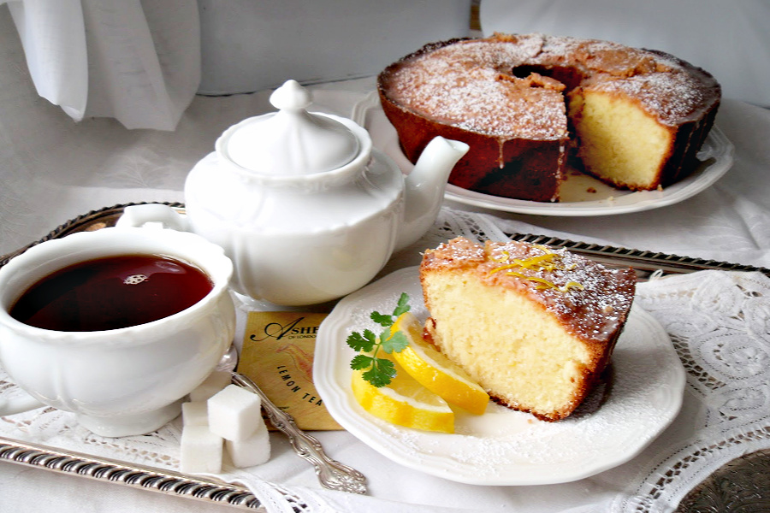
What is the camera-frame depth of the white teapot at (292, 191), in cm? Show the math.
Edges: (118, 224), (466, 146)
Physical span parallel to the image plane ~ 18.8 cm
Span in the image = sqrt((466 - 118)**2 + (224 - 146)**2) = 357 px
Focal length ~ 1300 px
Depth = focal length * physical span / span in the image = 1300 * 18.8 / 357 = 68.5 cm
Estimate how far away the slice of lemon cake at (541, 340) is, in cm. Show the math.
Edges: (419, 279), (636, 279)
Physical span parallel to the image plane ~ 11.1 cm
Span in the image = 636 - 419 = 217 px
Depth = focal length * physical span / span in the image = 1300 * 11.1 / 217 = 66.5 cm
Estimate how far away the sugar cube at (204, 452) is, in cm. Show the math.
Edges: (201, 425), (201, 473)
Physical span parallel to the image plane ~ 2.3 cm
Span in the image = 473 - 425 = 48 px
Depth = focal length * physical span / span in the image = 1300 * 2.3 / 48 = 62.3 cm
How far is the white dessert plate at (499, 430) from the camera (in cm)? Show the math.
Edges: (315, 346), (680, 411)
Physical span parallel to the image plane ~ 18.1 cm
Span in the image = sqrt((680 - 315)**2 + (411 - 346)**2) = 371 px
Depth = focal length * physical span / span in the image = 1300 * 18.1 / 371 = 63.4 cm
